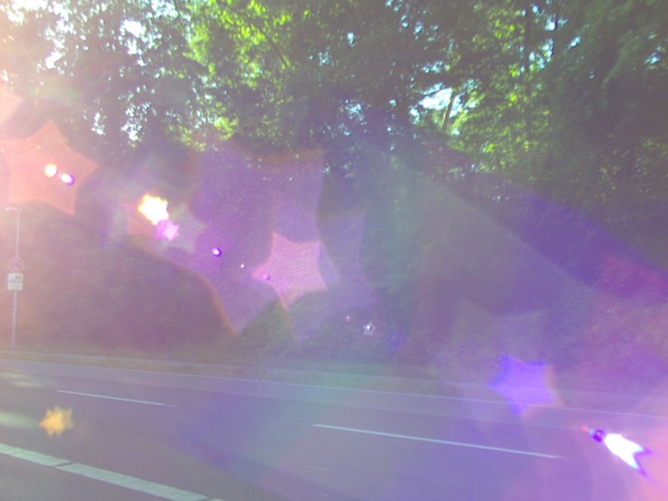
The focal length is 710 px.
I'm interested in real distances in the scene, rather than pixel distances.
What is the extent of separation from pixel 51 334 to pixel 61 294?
79.8 inches

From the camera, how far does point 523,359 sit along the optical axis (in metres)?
15.8

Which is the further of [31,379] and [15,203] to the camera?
[15,203]

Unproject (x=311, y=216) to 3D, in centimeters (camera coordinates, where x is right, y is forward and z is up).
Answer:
(-98, 2981, 136)

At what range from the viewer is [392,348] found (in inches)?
699

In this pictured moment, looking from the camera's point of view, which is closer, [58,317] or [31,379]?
[31,379]

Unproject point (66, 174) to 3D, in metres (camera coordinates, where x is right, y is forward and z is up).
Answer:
(-11.77, 31.31, 3.23)

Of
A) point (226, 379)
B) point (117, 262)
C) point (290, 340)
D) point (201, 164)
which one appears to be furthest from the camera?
point (201, 164)

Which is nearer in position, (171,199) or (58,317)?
(171,199)

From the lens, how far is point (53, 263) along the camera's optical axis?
27.4 metres

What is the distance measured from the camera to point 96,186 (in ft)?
100

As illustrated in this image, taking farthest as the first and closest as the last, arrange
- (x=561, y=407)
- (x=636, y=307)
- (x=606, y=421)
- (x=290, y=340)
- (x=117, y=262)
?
(x=117, y=262) → (x=290, y=340) → (x=636, y=307) → (x=561, y=407) → (x=606, y=421)

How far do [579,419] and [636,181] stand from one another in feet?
24.1

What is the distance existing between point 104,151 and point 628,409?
83.6 ft

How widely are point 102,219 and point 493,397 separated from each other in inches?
1117

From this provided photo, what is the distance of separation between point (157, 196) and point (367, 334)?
43.7 ft

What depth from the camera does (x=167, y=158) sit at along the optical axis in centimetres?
2729

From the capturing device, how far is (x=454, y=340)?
17.7 meters

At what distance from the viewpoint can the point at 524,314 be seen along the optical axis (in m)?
17.0

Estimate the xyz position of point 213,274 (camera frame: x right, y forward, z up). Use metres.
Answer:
(-5.04, 29.69, -1.00)

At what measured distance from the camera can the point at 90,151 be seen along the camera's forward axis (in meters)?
33.5

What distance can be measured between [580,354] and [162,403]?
30.0 feet

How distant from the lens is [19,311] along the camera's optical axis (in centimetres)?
3102
